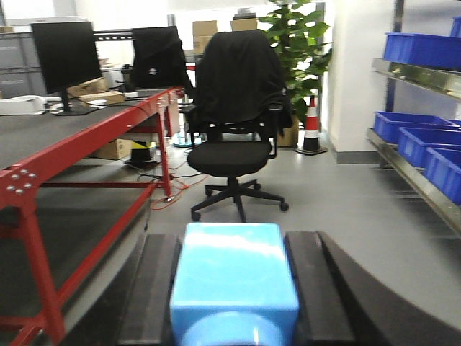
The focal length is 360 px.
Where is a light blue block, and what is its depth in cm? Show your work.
Location: (234, 280)
Edge pixels: (173, 284), (295, 284)
Size in the image = 295 - 173 = 122 px
Real size ≈ 2.9 cm
Depth = focal length × real size / size in the image = 360 × 2.9 / 122 = 8.6 cm
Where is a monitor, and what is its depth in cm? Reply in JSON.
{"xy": [65, 58], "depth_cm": 176.8}
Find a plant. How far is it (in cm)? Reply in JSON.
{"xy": [300, 42], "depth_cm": 294.8}
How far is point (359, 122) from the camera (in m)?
2.82
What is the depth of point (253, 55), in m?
2.22
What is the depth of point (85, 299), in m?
1.61
